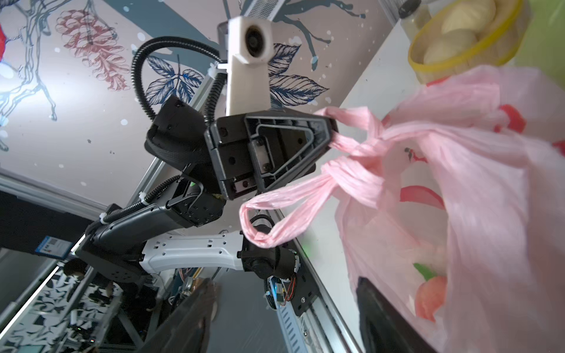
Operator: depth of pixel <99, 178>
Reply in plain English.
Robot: The z-distance from the camera to pixel <99, 178> is 56.7 cm.
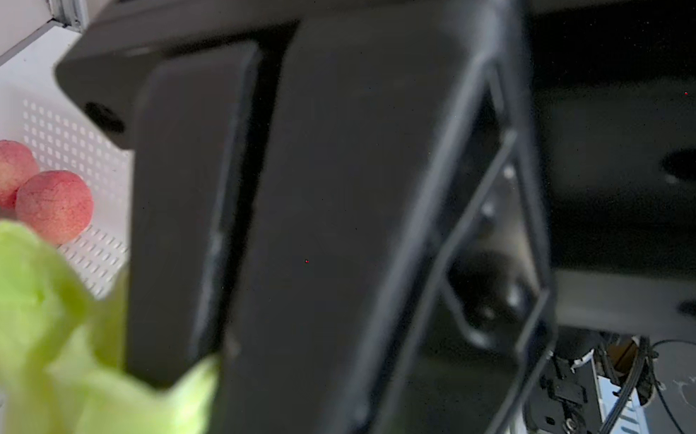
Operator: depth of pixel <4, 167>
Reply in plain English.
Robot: The z-distance from the camera to pixel <4, 167> is 43.4 cm.
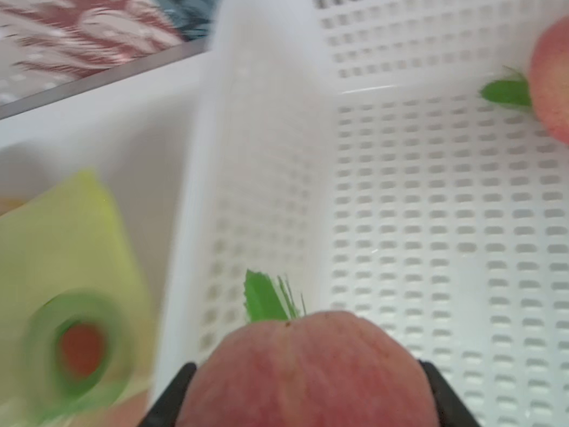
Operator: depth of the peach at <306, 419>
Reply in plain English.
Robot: The z-distance from the camera to the peach at <306, 419> is 6.6 cm.
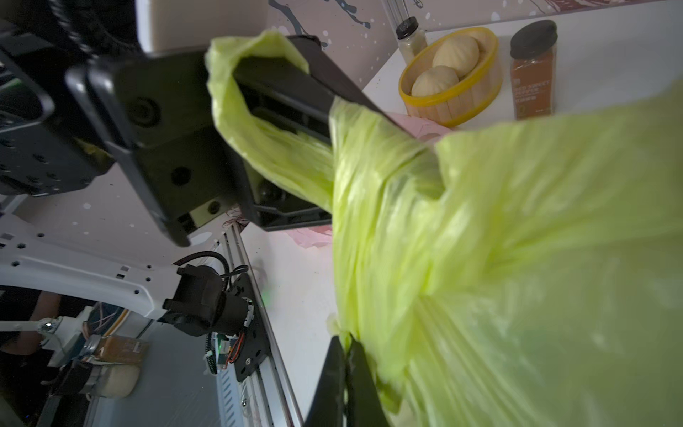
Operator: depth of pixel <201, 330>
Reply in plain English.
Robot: The z-distance from the camera to pixel <201, 330> is 38.0 cm.
